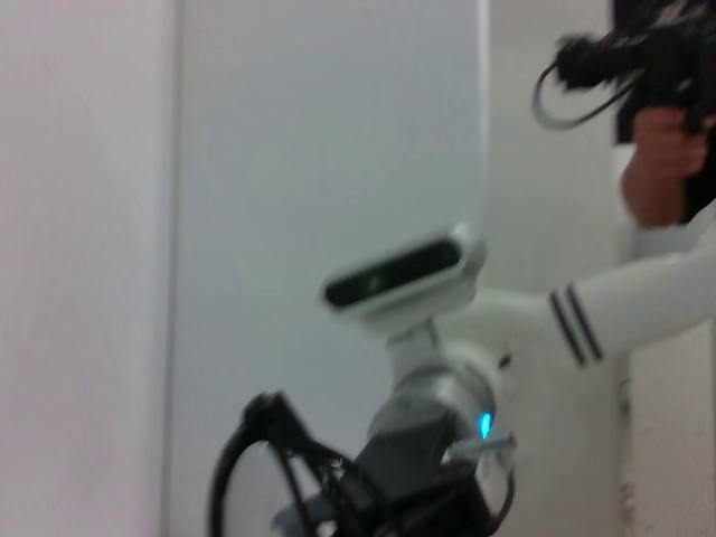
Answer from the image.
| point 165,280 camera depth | 0.839 meters. |
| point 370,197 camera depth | 0.833 meters. |
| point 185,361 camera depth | 0.840 meters. |
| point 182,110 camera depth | 0.883 meters. |
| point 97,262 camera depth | 0.696 meters. |
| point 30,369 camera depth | 0.587 meters. |
